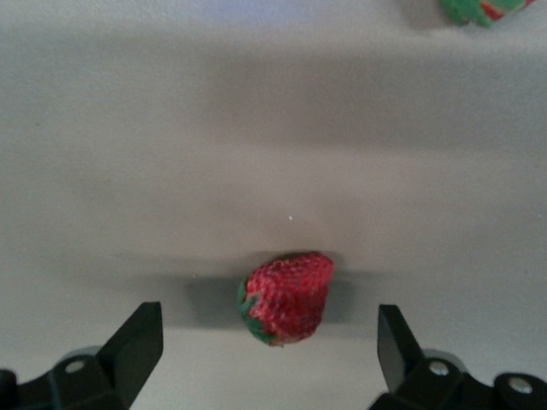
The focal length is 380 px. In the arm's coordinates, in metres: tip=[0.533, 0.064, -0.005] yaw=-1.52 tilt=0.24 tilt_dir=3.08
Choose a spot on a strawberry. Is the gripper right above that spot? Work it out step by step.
Strawberry: at (282, 296)
Where the gripper would land: (274, 313)
Offset right in the image ≈ 0.005 m
Offset up in the image ≈ 0.022 m
Image right, in the arm's axes = (cos(yaw), sin(yaw)) = (cos(-1.52), sin(-1.52)) = (0.051, -0.999)
Image up, in the arm's axes = (-sin(yaw), cos(yaw)) = (0.999, 0.051)
Move = offset right * image right + offset up * image up = 0.005 * (0.051, -0.999) + 0.022 * (0.999, 0.051) = (0.022, -0.004) m
Goal = tip + move = (0.533, 0.064) + (0.022, -0.004) = (0.555, 0.060) m
Length of the move = sqrt(0.022^2 + (-0.004)^2) = 0.022 m
Lined up (within 0.02 m)? 0.022 >= 0.02, so no
